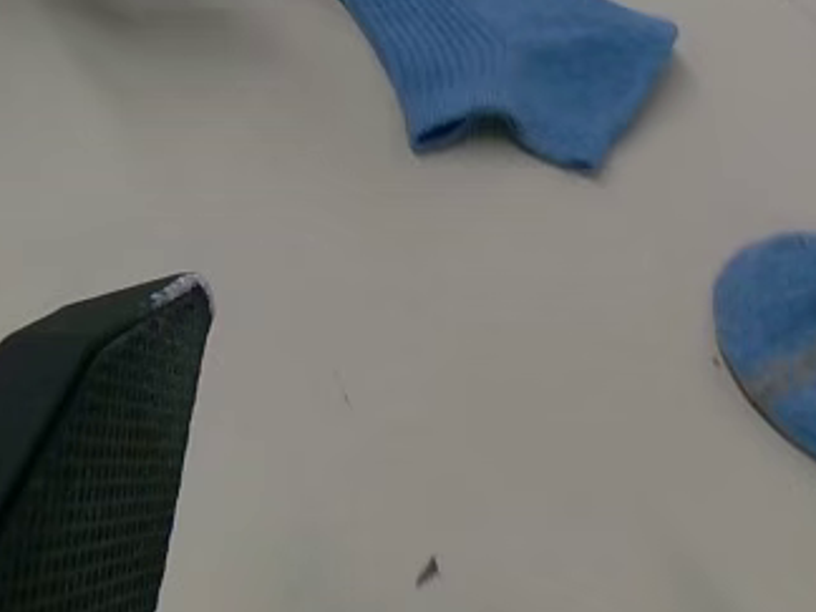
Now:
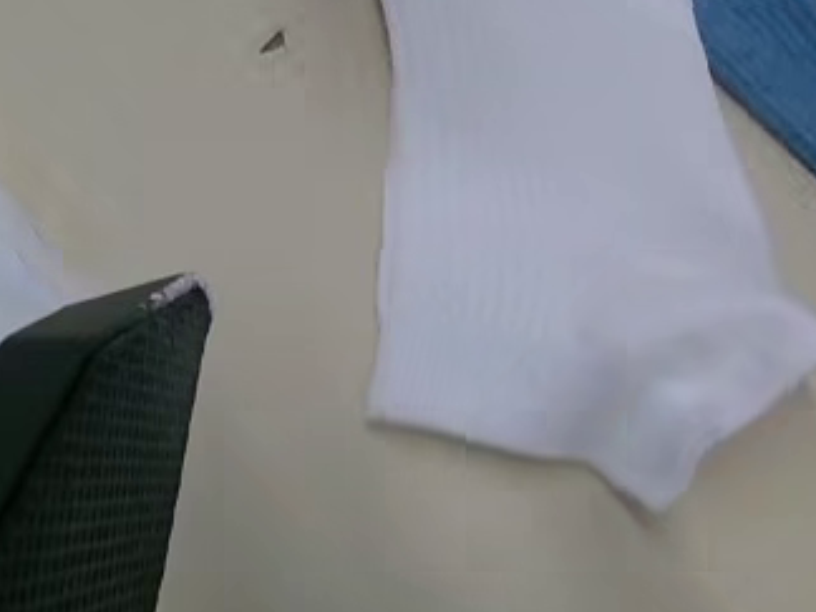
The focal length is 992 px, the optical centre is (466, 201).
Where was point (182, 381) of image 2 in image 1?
on the gripper
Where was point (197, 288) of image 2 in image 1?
on the gripper
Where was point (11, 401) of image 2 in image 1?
on the gripper
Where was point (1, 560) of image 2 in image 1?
on the gripper
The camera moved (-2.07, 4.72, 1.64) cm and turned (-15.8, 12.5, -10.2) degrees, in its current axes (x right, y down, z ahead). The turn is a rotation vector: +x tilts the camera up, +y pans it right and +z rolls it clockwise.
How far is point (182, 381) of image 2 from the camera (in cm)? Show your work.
Match in image 1: it moves with the camera, so can't triangulate
Depth ≈ 9.5 cm
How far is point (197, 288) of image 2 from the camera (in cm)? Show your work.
Match in image 1: it moves with the camera, so can't triangulate
Depth ≈ 10.2 cm
